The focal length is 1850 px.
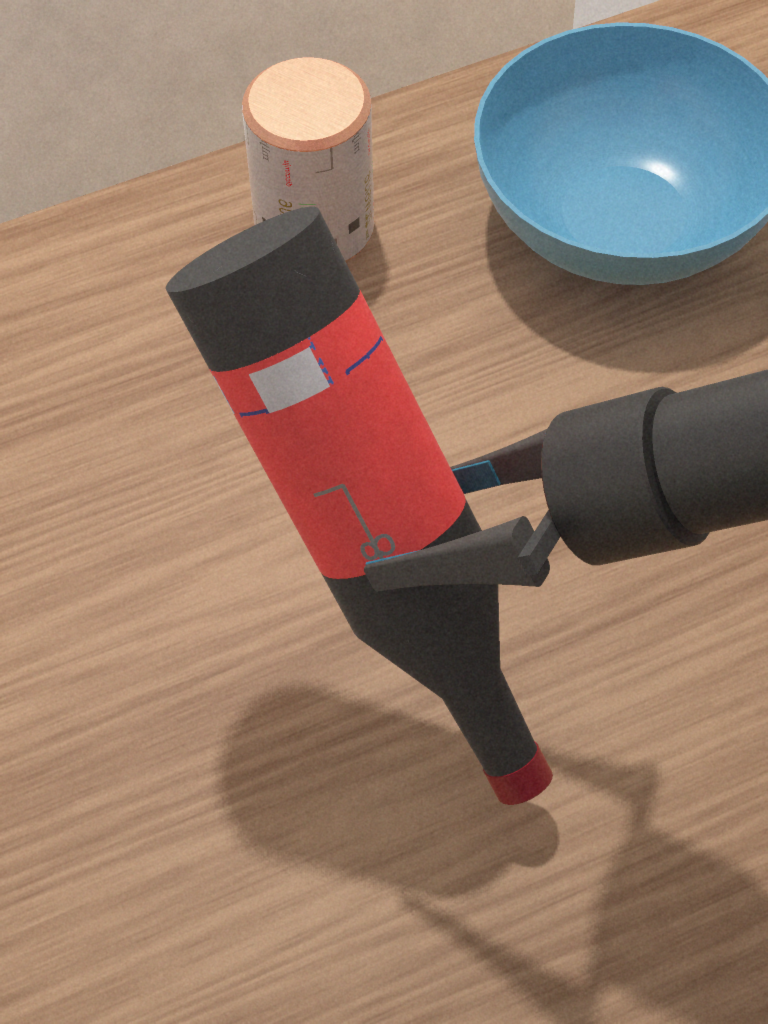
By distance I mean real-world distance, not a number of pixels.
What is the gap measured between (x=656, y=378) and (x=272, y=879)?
37.6cm

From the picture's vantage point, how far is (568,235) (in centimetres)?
113.6

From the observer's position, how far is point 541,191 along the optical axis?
3.779 ft

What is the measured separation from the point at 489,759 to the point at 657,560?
7.15 inches

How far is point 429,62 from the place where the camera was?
1572mm

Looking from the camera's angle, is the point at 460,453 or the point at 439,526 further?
the point at 460,453

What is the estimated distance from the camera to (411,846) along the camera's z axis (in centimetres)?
92.5

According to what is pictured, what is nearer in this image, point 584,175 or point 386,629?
point 386,629

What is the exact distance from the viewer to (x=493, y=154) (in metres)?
1.12

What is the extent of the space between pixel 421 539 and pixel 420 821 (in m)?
0.18

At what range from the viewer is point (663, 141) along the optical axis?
45.97 inches

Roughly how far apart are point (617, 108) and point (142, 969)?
61.1 cm

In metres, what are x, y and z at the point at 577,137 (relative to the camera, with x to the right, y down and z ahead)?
(0.122, -0.237, 1.168)

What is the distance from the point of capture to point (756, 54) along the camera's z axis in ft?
4.02

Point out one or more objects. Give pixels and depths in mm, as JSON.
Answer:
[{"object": "bottle", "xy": [355, 466], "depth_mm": 810}, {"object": "bowl", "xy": [627, 151], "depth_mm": 1171}]

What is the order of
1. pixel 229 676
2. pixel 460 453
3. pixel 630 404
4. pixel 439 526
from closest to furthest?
pixel 630 404 < pixel 439 526 < pixel 229 676 < pixel 460 453

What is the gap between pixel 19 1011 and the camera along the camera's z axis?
88.2 centimetres

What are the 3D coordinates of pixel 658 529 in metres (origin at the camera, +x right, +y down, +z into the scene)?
(0.113, 0.007, 0.759)
